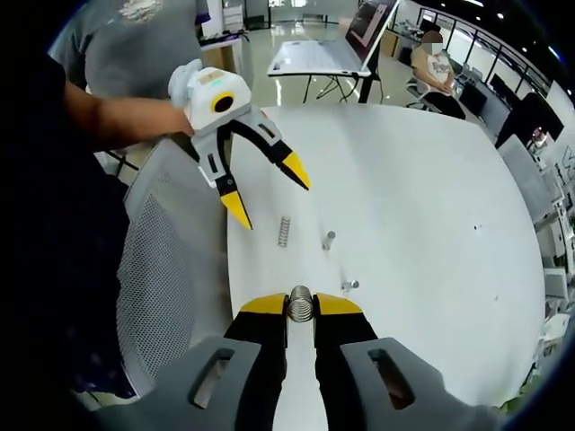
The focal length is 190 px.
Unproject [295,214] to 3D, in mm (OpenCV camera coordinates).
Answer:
(1, 6, 351)

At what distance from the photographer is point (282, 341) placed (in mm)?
62

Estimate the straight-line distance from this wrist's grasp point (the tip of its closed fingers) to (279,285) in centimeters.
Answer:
17.8

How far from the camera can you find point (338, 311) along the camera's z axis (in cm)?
8.4

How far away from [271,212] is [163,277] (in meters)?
0.222

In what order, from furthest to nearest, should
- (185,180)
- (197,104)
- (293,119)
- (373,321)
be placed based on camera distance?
1. (293,119)
2. (185,180)
3. (373,321)
4. (197,104)

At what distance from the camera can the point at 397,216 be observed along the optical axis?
1.136 feet

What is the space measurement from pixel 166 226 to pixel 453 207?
0.604m

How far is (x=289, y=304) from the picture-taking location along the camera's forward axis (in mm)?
107

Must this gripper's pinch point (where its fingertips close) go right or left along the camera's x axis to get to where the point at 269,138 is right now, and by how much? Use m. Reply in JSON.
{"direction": "left", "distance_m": 0.034}

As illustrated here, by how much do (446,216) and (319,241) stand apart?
0.318 m

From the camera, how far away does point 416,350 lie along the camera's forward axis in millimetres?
220

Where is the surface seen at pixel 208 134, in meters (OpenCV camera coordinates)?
(-0.103, -0.091, 0.198)

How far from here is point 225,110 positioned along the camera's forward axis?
17.4 cm

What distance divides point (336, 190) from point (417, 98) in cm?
182.1

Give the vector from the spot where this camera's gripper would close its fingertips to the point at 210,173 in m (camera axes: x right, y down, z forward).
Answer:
(-0.099, -0.104, 0.073)

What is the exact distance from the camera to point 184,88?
0.138 meters

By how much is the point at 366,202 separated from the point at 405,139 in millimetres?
283

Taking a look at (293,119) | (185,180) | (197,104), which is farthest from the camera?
(293,119)

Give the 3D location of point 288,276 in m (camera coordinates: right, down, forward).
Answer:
(-0.010, 0.107, 0.298)

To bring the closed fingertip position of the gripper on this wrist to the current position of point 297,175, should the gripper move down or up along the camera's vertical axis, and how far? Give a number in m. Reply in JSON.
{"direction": "up", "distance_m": 0.104}

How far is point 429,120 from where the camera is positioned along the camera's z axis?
20.89 inches

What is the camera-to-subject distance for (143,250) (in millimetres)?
193

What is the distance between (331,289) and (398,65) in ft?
16.213

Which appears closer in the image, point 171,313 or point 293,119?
point 171,313

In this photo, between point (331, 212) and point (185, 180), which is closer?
point (185, 180)

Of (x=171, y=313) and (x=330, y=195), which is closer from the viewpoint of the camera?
(x=171, y=313)
